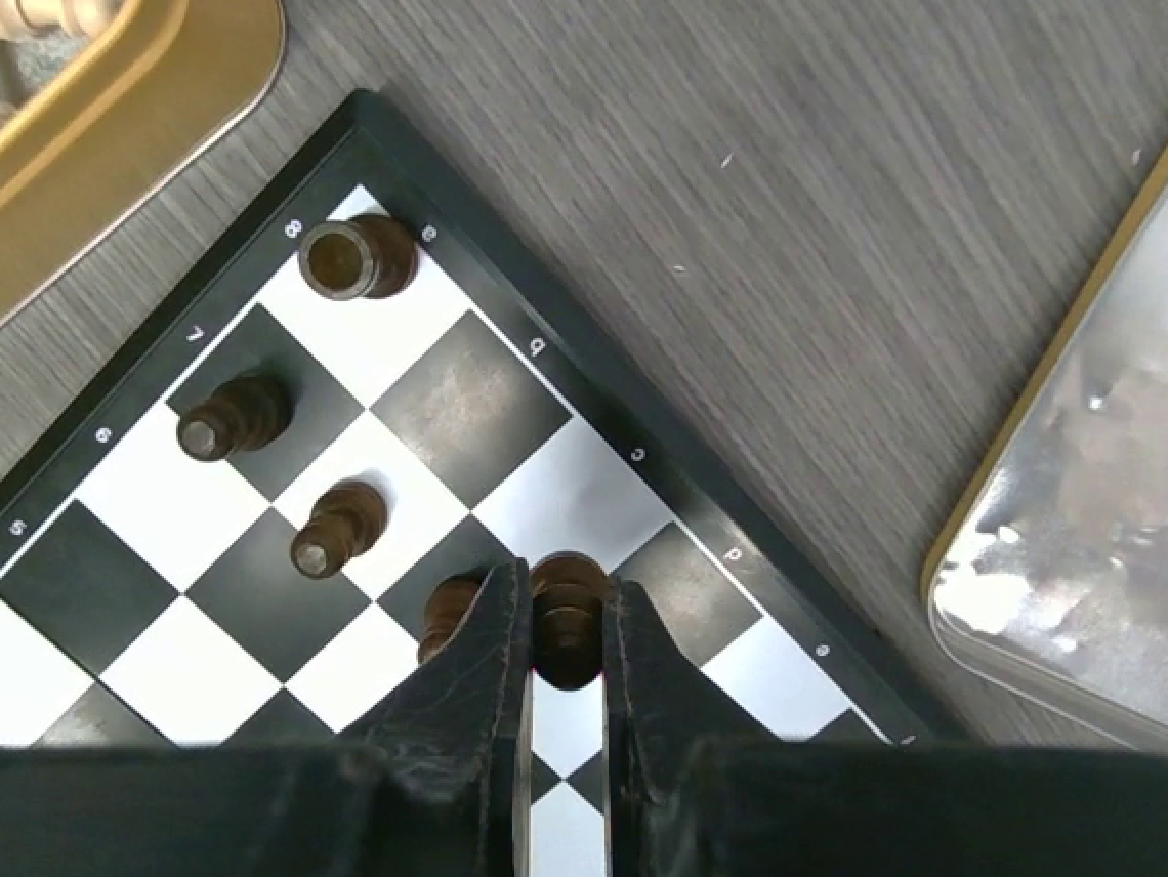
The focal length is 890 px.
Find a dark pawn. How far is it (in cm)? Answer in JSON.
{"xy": [242, 414], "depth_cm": 17.6}
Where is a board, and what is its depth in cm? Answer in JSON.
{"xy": [109, 619], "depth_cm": 20.7}
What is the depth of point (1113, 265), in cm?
19.4
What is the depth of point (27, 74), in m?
0.184
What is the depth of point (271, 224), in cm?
18.2
